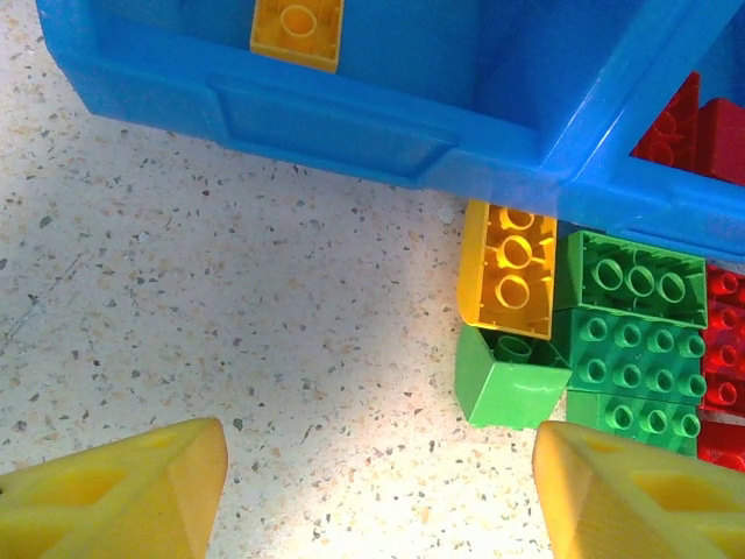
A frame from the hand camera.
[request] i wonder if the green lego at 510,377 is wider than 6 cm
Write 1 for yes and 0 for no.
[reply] 0
